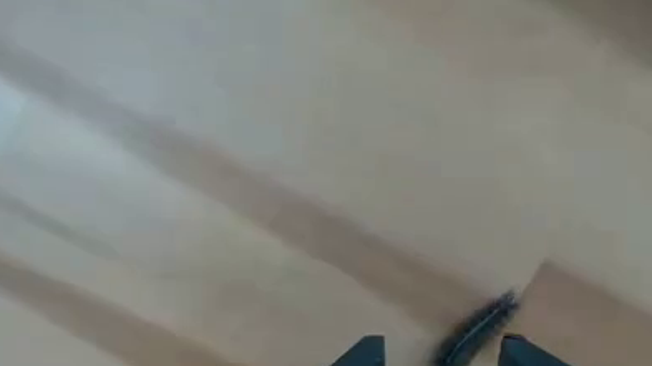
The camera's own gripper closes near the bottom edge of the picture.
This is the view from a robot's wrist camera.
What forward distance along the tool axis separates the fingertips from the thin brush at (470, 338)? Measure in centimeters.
0.7 cm
